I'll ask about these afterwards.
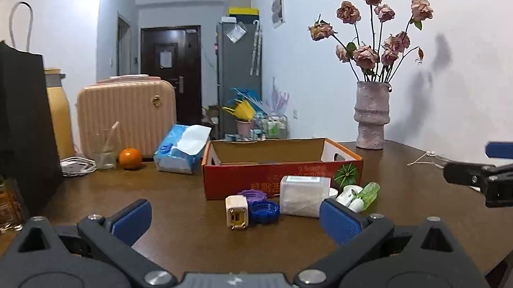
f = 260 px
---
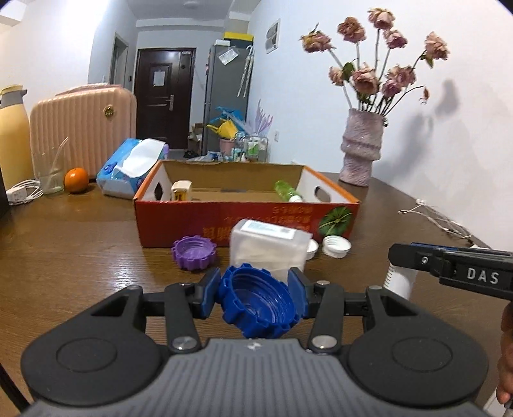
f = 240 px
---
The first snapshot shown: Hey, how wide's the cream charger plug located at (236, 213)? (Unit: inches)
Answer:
A gripper closing on the cream charger plug located at (236, 213) needs an opening of about 1.3 inches.
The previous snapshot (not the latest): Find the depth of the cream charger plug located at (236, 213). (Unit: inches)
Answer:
The distance from the camera to the cream charger plug located at (236, 213) is 15.4 inches.
